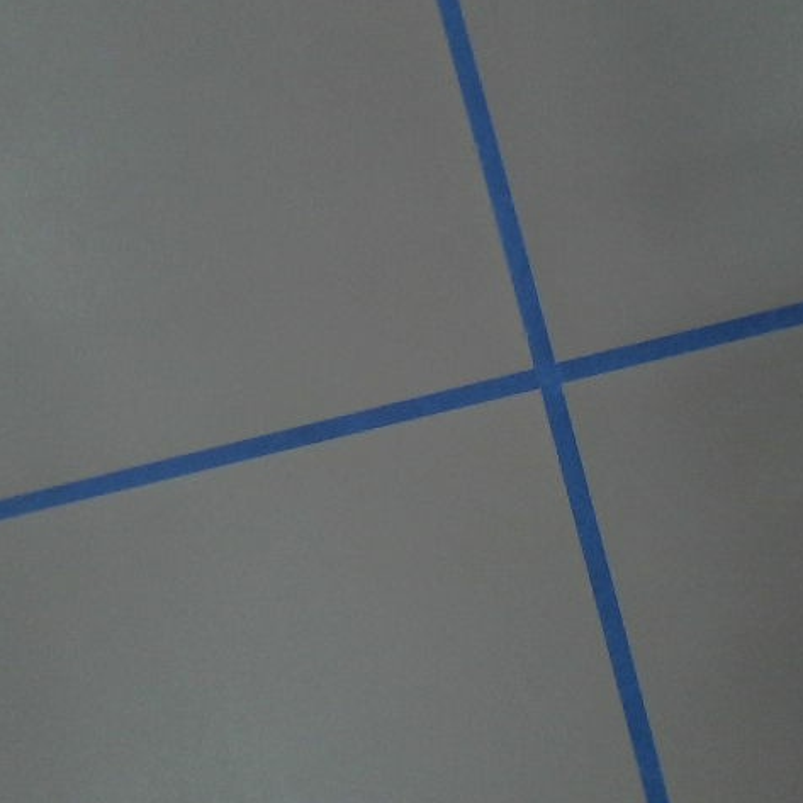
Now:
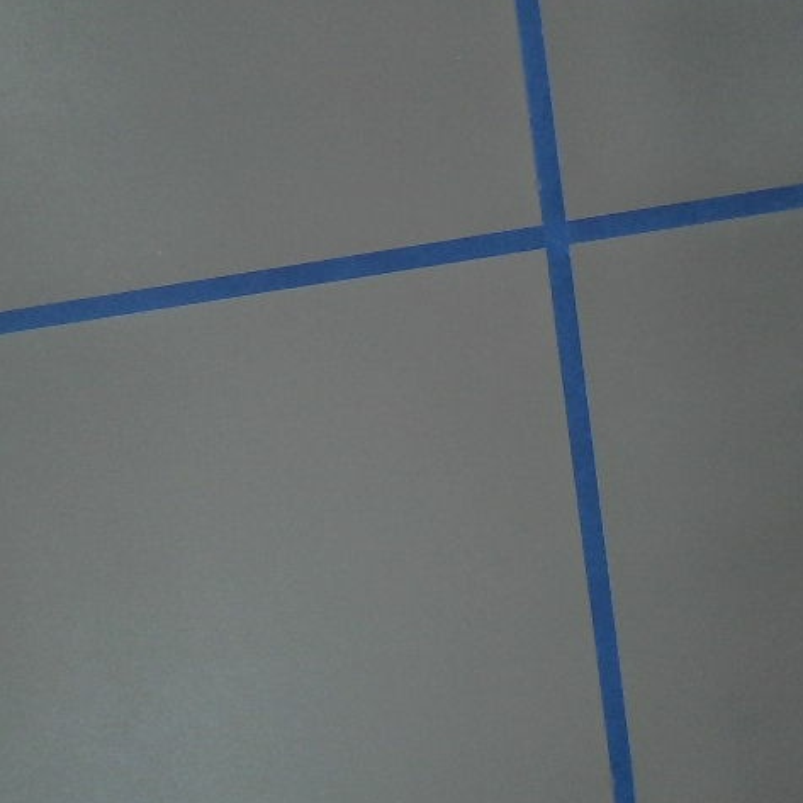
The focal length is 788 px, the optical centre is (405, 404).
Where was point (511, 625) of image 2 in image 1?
[547, 753]
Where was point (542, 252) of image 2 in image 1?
[536, 392]
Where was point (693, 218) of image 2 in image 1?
[675, 349]
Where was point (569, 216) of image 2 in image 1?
[558, 358]
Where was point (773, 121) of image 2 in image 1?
[738, 255]
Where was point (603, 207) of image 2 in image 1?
[590, 347]
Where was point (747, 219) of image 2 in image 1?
[726, 346]
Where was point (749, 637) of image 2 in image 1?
[784, 748]
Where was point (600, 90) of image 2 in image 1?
[574, 243]
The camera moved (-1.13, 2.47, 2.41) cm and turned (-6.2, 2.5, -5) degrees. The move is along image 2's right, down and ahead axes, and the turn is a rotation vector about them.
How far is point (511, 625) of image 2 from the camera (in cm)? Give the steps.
Same point in image 1: (547, 753)
Lens distortion: small
Corrected for the turn = (547, 753) rotated by (6.2, -2.5, 5) degrees = (481, 663)
Shift in y = 663 − 625 = 38 px
Pixels from centre = 663 − 404 = 259 px
Depth = (focal length × move down − pixels from centre × move ahead) / shift = (788 × 2.47 − 259 × 2.41) / 38 = (1946.36 − 624.19) / 38 = 1322.17 / 38 = 34.8 cm
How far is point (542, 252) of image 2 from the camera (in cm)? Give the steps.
Same point in image 1: (536, 392)
Lens distortion: small
Corrected for the turn = (536, 392) rotated by (6.2, -2.5, 5) degrees = (506, 317)
Shift in y = 317 − 252 = 65 px
Pixels from centre = 317 − 404 = -87 px
Depth = (focal length × move down − pixels from centre × move ahead) / shift = (788 × 2.47 − (-87) × 2.41) / 65 = (1946.36 − (-209.67)) / 65 = 2156.03 / 65 = 33.2 cm
